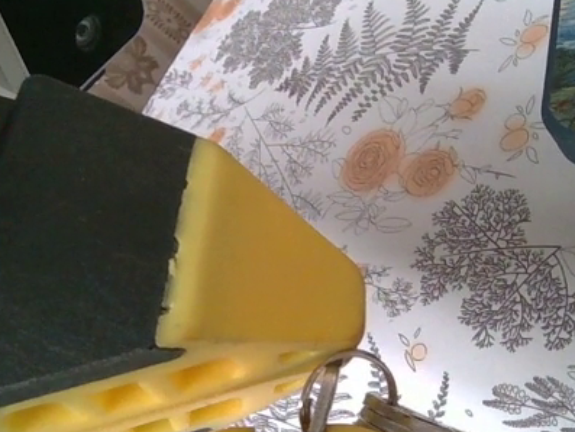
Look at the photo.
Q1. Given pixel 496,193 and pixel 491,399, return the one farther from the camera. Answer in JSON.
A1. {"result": "pixel 496,193"}

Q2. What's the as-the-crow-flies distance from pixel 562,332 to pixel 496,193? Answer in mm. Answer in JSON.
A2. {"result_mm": 70}

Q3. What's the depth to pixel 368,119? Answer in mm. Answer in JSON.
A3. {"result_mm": 328}

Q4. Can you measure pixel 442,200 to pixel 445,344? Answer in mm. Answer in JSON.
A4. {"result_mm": 70}

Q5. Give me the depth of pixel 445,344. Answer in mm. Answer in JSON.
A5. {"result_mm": 224}

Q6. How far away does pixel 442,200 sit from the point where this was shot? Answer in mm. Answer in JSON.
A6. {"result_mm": 262}

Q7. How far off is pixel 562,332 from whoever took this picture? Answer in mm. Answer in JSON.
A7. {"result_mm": 195}

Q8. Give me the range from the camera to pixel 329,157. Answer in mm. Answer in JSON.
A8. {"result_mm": 337}

